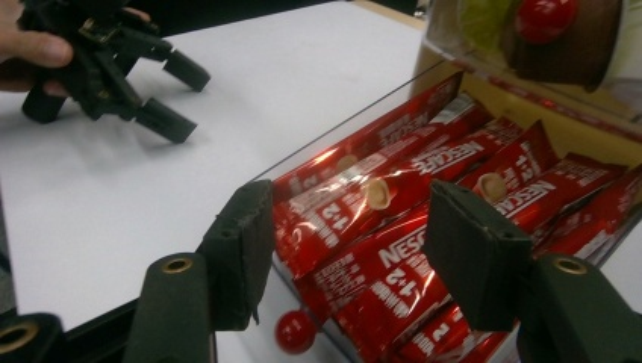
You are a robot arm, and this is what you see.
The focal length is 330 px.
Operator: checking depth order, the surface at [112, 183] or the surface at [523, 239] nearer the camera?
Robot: surface at [523, 239]
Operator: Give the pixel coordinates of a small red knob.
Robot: [294, 331]
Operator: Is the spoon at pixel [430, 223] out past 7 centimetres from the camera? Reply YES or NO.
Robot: Not visible
